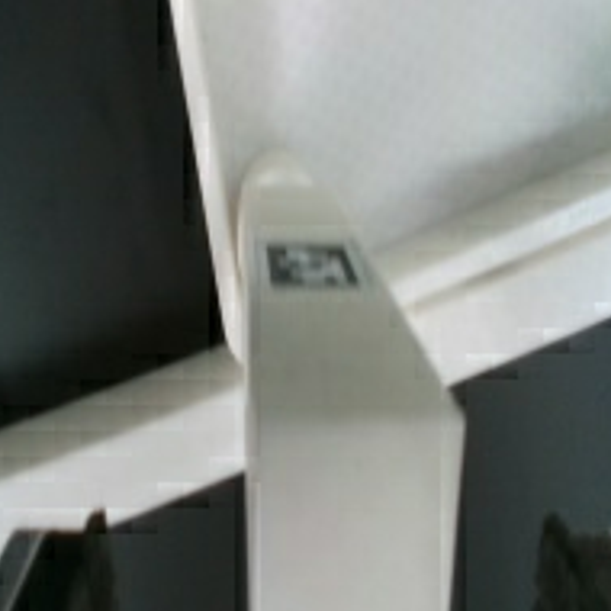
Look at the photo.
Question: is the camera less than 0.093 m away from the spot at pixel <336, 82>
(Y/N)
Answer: N

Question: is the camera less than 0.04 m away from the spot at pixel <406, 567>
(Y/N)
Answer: N

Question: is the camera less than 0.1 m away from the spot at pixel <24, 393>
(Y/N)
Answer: N

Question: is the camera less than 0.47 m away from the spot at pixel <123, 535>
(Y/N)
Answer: Y

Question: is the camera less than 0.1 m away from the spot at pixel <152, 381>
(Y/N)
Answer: N

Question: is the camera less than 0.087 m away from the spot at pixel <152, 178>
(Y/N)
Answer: N

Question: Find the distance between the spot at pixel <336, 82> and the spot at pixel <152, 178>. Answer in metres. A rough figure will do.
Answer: 0.08

